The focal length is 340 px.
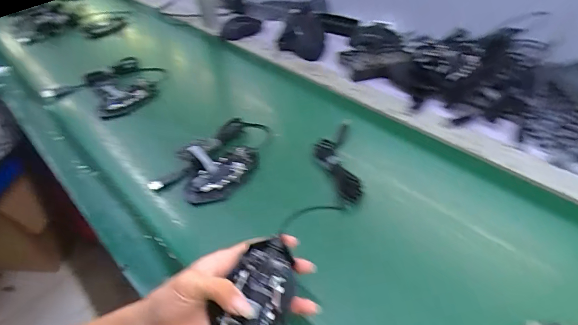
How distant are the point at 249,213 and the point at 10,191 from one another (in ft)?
2.909

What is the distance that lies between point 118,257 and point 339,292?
0.279 m

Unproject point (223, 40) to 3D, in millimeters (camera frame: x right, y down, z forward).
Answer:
(-156, -294, 824)

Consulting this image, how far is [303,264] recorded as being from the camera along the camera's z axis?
1.106 ft

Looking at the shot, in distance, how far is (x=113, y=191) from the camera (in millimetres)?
477

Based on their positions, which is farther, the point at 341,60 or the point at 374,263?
the point at 341,60

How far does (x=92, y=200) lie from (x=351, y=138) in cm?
38.6

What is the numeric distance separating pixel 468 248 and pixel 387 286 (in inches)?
4.33

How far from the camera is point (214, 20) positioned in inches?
35.39

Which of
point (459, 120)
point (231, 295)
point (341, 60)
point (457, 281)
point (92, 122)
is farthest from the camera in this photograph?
point (341, 60)

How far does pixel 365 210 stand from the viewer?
440 mm

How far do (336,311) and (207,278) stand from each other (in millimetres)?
228

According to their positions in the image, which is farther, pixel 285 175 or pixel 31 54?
pixel 31 54

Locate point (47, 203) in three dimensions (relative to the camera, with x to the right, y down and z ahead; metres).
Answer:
(-0.740, 0.124, 1.047)

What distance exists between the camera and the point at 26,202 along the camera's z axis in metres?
1.001

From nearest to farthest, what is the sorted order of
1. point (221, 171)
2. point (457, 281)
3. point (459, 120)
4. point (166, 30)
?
point (457, 281) < point (221, 171) < point (459, 120) < point (166, 30)

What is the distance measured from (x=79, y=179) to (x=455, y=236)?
0.517m

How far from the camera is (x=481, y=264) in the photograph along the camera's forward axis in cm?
41.4

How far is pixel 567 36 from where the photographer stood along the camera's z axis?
0.567 metres

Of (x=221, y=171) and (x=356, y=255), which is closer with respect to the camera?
(x=356, y=255)

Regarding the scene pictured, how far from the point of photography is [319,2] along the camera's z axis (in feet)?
2.838

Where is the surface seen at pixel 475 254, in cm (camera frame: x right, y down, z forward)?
(22.5, 11.1, 41.5)

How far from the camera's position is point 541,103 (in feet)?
1.811
